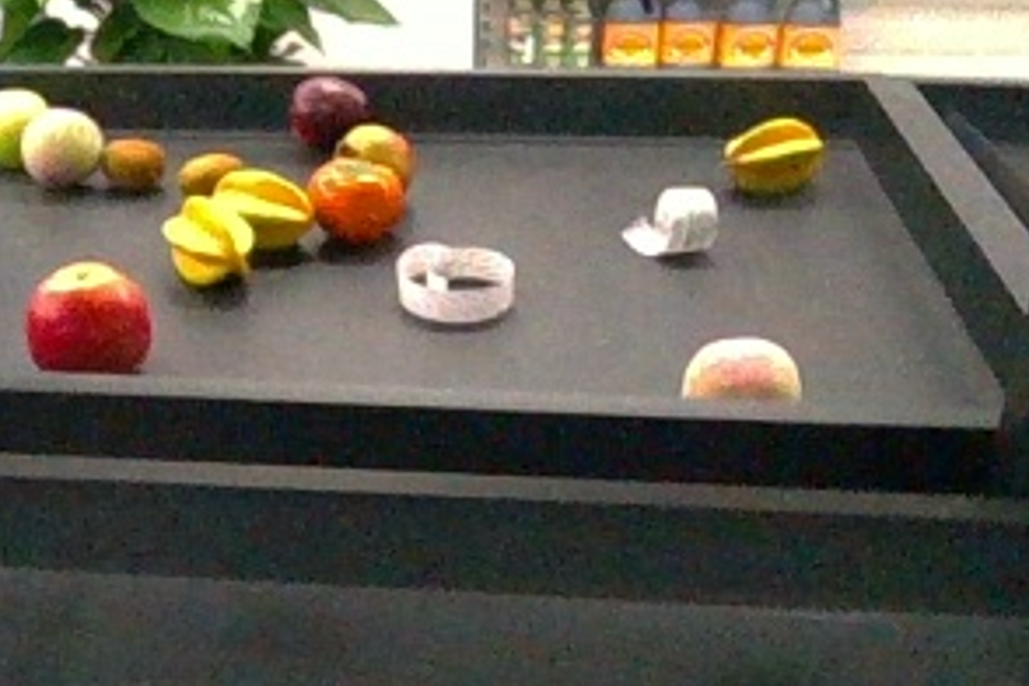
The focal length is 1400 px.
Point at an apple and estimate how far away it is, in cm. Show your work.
Location: (89, 320)
Endpoints: (26, 316), (148, 316)
Size in pixels = 148 - 26 = 122 px
Actual size ≈ 9.4 cm
Distance = focal length · actual size / size in pixels = 1400 · 9.4 / 122 = 107.9 cm
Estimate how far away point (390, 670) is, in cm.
77.7
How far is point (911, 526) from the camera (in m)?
0.791
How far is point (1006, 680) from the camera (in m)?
0.752
